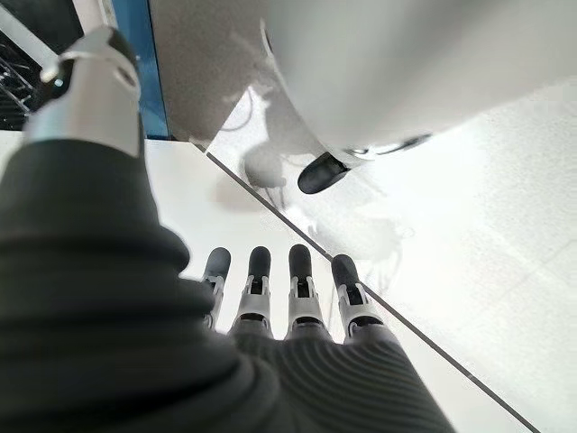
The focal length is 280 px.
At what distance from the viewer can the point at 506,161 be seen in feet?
1.833

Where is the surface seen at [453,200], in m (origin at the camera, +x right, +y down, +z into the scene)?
(0.375, 0.001, 0.590)

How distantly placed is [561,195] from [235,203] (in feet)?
2.013

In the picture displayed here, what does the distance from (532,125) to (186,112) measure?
71.0cm

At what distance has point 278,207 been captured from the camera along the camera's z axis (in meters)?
0.676

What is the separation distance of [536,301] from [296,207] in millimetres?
519

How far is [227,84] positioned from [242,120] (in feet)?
0.288

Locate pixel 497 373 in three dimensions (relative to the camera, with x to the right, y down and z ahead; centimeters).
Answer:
(49.5, 37.7, 63.1)

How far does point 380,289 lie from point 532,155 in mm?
391

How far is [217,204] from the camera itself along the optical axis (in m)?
0.467

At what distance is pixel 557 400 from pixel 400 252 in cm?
44.9

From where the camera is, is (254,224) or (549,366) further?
(549,366)

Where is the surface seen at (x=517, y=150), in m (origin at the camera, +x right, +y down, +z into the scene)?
(0.470, -0.095, 0.552)

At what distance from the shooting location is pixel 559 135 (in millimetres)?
535

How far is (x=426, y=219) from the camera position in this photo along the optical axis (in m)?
0.607

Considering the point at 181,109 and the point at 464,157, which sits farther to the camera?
the point at 181,109

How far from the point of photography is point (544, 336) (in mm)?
597

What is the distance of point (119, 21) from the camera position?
318 millimetres

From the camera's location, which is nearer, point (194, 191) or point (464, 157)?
point (194, 191)

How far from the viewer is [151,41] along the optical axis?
0.367 m

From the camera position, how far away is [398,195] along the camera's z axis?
2.006 feet
